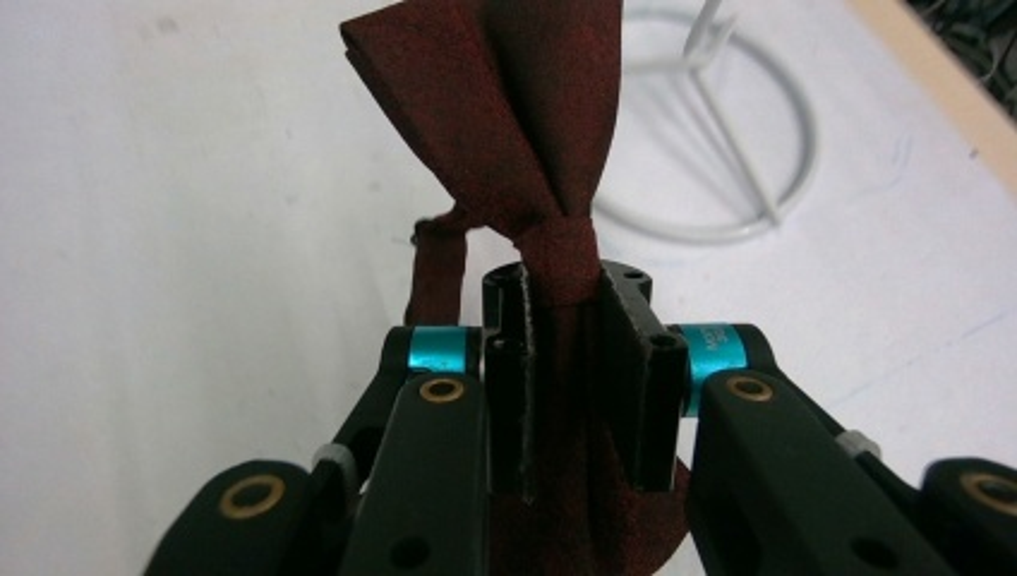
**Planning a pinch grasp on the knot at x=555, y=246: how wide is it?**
Around 0.014 m.

